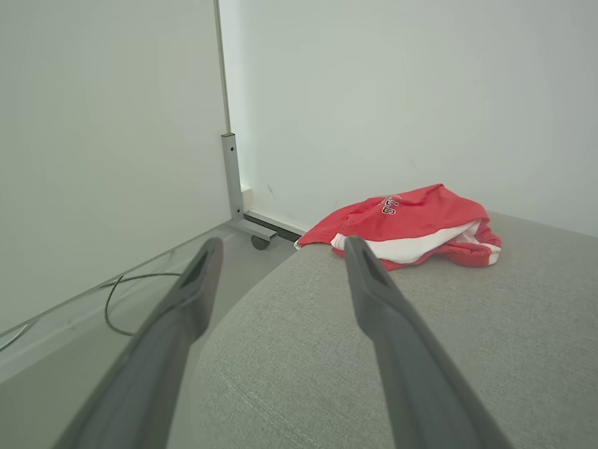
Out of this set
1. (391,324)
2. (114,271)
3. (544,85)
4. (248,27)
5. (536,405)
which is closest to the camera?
(391,324)

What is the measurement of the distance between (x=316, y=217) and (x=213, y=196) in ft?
1.123

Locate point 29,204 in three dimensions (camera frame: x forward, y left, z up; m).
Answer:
(0.593, 0.572, 0.044)

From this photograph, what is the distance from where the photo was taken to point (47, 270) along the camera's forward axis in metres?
0.656

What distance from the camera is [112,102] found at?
671mm

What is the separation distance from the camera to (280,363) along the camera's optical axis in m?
0.287

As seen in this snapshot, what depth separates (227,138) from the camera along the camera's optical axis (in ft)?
3.093

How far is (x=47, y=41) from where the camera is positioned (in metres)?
0.545

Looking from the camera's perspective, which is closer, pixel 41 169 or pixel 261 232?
pixel 41 169

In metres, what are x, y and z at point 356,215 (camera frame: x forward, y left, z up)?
(0.443, -0.082, 0.012)

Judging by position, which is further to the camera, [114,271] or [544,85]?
[114,271]

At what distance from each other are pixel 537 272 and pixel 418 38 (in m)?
0.536

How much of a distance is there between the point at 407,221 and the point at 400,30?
1.632 feet

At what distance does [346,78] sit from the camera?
0.775 metres

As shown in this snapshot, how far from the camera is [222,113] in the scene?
91.7 centimetres

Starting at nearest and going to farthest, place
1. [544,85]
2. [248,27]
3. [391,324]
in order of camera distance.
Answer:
[391,324], [544,85], [248,27]

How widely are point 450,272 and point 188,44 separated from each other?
2.647 ft

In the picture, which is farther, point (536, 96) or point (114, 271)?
point (114, 271)

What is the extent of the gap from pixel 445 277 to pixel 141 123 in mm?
747

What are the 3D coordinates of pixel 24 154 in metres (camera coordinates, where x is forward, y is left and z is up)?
(0.565, 0.554, 0.142)

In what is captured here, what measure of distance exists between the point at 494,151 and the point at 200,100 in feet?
2.416

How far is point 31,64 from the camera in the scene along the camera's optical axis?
535 mm

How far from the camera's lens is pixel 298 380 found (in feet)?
0.895
